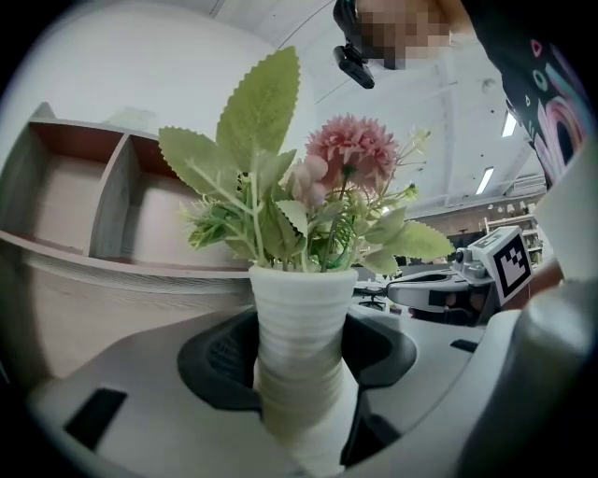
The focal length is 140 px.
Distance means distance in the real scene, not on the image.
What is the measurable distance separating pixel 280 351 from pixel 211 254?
328 mm

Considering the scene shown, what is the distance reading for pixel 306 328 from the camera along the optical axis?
6.2 cm

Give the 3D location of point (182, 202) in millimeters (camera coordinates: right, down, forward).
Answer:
(-282, -87, 278)

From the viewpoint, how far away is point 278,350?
2.57 inches

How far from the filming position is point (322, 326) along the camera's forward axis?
2.52 inches

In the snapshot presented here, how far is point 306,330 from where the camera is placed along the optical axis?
0.062 meters

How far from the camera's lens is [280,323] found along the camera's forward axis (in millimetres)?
63

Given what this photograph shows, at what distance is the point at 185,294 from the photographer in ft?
0.869

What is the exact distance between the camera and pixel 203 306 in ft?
0.942

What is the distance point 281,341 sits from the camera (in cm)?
6.4

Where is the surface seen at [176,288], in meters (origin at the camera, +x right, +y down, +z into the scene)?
(-0.283, 0.115, 0.252)

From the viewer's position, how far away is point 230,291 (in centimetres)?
33.3

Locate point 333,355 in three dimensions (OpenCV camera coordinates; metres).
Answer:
(0.020, 0.070, 0.069)
